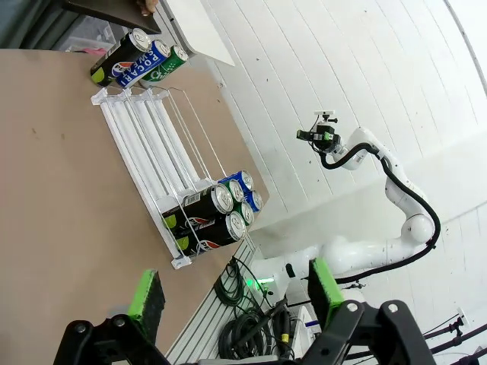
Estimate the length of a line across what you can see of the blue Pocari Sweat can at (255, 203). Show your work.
True span ≈ 4.7 cm
Opposite edges: (250, 192), (259, 210)
Span in the image = √((259 − 250)² + (210 − 192)²) = 20 px
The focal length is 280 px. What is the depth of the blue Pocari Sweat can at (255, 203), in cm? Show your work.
Distance = focal length × true span / span in the image = 280 × 4.7 / 20 = 65.8 cm
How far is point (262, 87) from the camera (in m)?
2.011
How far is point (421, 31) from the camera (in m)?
1.518
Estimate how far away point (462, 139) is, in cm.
159.1
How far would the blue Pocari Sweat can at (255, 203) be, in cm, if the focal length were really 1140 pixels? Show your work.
Distance = focal length × true span / span in the image = 1140 × 4.7 / 20 = 267.9 cm
